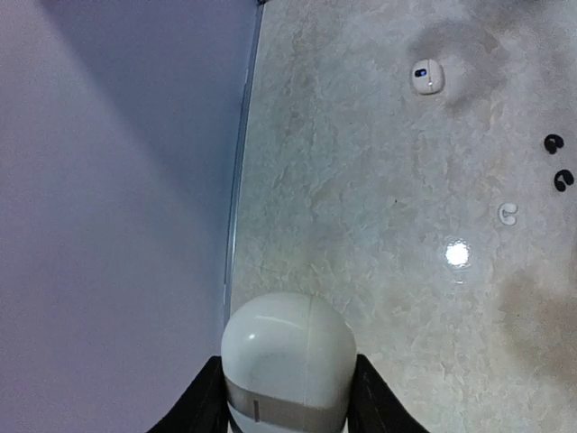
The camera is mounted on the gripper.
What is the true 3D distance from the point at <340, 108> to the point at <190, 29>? 40.7 cm
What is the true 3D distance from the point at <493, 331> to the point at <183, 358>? 57.3 cm
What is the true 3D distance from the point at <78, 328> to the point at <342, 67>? 65.9 cm
